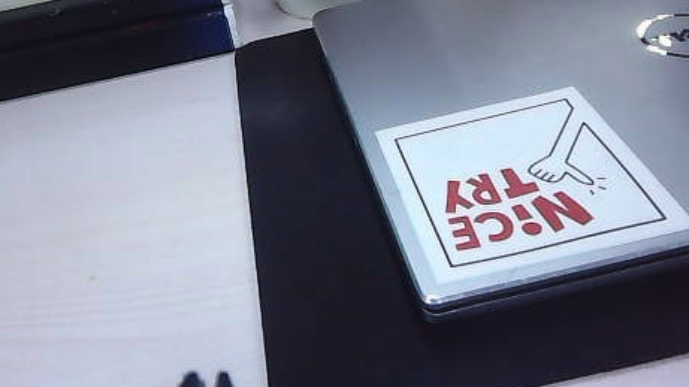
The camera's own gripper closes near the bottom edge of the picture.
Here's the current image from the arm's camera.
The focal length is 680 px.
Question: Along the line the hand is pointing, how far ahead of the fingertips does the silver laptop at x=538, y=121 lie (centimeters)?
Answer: 18.6 cm

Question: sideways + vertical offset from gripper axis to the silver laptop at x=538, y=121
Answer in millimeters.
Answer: right: 116 mm, down: 70 mm

